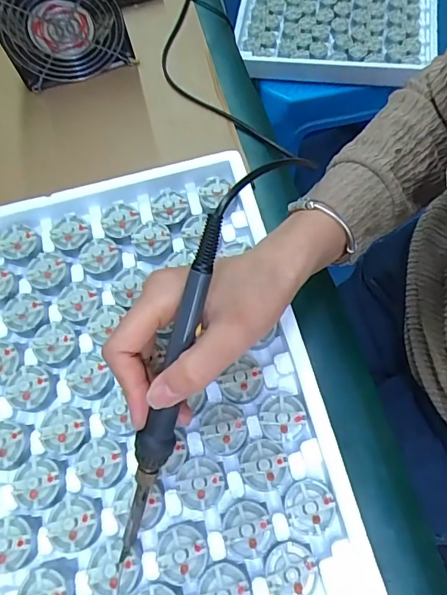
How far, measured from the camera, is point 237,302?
0.26m

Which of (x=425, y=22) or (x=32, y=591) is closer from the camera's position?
(x=32, y=591)

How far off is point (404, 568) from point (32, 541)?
0.24 m

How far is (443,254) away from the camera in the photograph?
436mm

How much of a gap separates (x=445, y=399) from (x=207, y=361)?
28.0cm

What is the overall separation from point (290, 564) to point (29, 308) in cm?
25.0

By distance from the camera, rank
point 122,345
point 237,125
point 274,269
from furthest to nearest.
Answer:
point 237,125 > point 274,269 > point 122,345

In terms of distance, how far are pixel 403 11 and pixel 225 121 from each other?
571 mm

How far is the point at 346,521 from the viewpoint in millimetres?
291

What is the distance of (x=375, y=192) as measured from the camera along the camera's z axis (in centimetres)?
32.1

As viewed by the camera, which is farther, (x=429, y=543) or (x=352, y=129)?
(x=352, y=129)

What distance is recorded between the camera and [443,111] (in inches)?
12.76

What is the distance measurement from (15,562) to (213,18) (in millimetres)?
517

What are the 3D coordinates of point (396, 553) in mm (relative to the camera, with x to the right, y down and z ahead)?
(116, 170, 316)

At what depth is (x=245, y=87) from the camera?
468mm

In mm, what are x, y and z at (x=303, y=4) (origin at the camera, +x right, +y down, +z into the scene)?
(148, -541, 807)

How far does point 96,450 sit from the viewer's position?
31.6cm

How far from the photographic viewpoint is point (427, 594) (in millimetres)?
311

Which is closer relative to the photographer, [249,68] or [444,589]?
[444,589]

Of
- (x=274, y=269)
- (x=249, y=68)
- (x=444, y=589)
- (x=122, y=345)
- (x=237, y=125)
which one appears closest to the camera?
(x=122, y=345)

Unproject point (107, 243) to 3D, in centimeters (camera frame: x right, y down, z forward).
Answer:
(-9.4, -4.5, 37.0)

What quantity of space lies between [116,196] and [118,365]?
18.5 centimetres

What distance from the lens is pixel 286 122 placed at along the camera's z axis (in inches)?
32.22
